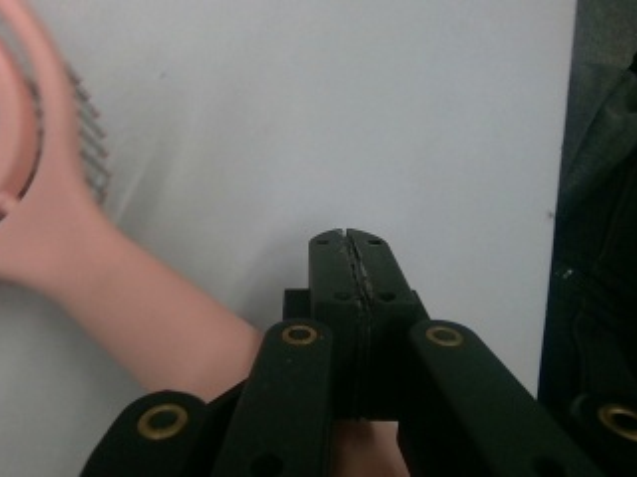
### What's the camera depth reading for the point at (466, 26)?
15.9 cm

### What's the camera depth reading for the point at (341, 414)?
8.0 cm

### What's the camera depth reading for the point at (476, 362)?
6.5 cm

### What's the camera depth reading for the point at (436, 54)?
15.4 cm

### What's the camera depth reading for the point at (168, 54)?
13.9 cm

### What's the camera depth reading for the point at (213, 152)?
13.1 cm

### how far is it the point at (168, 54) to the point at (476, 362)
13.0 cm

